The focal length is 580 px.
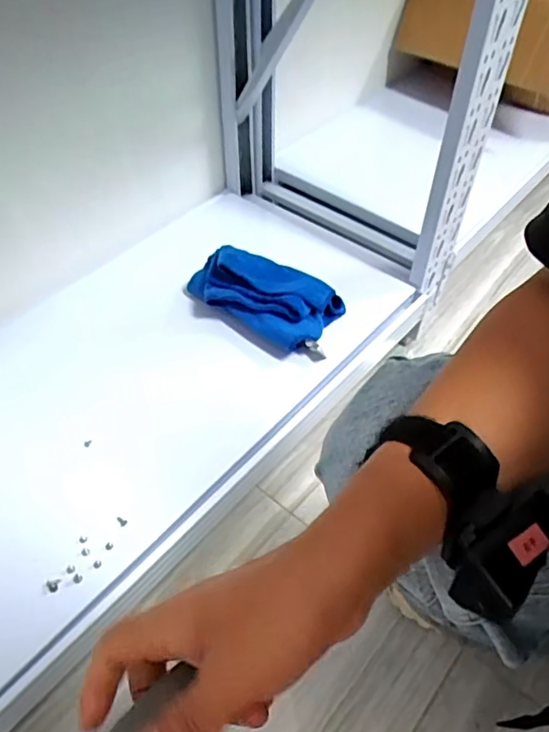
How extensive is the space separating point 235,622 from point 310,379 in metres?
0.567

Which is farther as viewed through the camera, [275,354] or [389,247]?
[389,247]

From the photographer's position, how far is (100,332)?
86.9 cm

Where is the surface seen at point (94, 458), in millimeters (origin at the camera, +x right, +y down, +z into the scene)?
(-269, 139, 872)

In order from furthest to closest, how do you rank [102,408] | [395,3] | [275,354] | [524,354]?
[395,3] → [102,408] → [275,354] → [524,354]

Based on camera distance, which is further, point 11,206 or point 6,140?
point 11,206

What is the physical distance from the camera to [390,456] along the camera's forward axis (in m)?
0.287

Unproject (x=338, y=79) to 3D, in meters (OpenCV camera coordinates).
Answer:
(0.116, -0.520, 1.059)

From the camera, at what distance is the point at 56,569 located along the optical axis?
837 mm

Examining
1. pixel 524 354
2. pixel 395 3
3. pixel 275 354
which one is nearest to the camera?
pixel 524 354

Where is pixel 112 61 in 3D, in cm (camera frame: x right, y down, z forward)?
(-17.6, -33.1, 63.5)

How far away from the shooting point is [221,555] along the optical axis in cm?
72.0

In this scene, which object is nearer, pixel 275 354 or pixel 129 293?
pixel 275 354

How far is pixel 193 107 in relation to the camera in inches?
34.96

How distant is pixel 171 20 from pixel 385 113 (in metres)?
0.822

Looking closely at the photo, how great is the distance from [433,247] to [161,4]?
1.527ft

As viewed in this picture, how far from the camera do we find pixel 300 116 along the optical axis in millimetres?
1038

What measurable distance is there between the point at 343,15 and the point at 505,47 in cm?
31.6

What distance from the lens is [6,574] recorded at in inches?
32.34

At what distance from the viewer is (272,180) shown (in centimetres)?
107.2

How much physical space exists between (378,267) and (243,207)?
0.245 metres

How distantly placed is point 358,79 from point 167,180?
431 mm

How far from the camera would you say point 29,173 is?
33.74 inches
